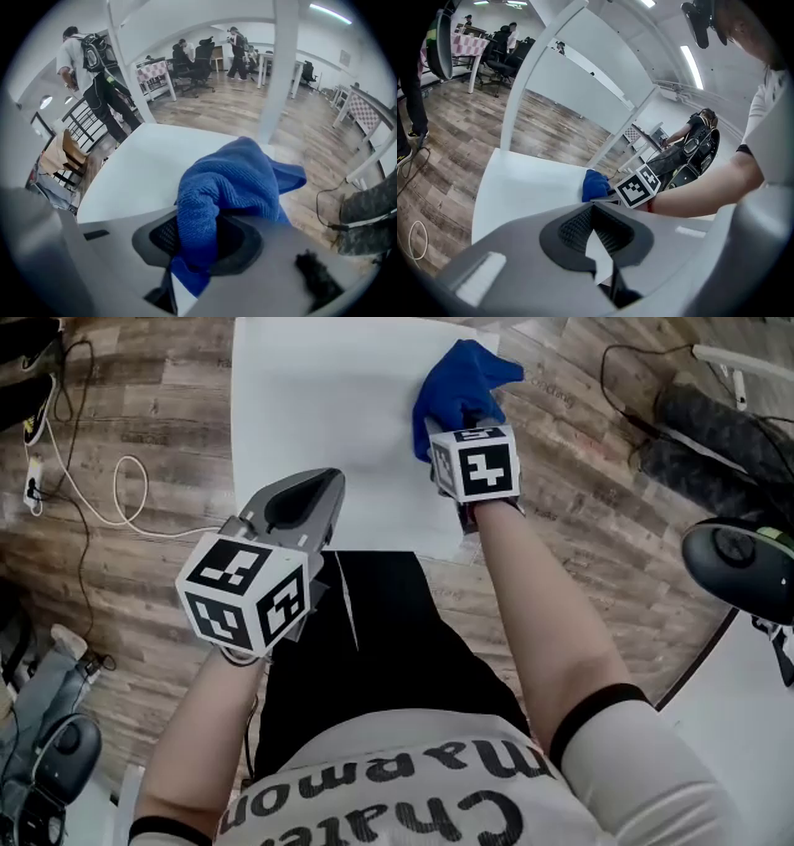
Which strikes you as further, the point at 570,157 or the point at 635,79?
the point at 570,157

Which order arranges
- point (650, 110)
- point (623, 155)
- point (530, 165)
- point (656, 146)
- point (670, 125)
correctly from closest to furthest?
point (530, 165), point (656, 146), point (623, 155), point (670, 125), point (650, 110)

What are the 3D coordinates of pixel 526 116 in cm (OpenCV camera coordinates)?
(-90.4, -55.5, 107.6)

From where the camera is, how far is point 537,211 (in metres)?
0.19

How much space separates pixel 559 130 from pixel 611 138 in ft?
4.02

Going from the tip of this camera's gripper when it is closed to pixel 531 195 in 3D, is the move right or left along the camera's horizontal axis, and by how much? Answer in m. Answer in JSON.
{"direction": "left", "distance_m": 0.164}

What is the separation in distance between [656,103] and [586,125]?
147.12 inches

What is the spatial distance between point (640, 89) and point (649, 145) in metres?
1.28

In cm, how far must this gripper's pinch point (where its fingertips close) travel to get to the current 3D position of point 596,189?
17.8

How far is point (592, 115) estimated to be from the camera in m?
0.26

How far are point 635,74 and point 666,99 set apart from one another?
484.1 cm

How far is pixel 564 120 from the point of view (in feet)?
5.70

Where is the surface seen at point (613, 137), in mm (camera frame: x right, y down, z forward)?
(81, -77, 352)

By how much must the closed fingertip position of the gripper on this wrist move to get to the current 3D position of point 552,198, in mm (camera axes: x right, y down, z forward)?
(-118, 62, 126)

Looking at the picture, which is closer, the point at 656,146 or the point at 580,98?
the point at 580,98

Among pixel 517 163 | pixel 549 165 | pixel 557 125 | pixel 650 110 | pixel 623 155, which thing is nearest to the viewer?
pixel 517 163

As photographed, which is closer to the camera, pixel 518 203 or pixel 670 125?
pixel 518 203

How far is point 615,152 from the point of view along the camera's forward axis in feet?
7.37

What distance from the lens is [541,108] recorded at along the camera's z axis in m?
1.48

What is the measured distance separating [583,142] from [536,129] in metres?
0.78

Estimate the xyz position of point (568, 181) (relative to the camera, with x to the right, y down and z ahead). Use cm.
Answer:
(-8.3, 8.3, 31.0)

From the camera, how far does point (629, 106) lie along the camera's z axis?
0.941 ft

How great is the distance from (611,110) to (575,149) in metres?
1.07

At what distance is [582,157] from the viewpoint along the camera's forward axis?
1263 millimetres

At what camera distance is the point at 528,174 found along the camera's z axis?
0.23 m

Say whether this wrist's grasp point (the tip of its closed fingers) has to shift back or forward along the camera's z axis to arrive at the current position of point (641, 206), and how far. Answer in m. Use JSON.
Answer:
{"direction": "forward", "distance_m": 0.082}

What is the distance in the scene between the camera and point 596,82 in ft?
0.65
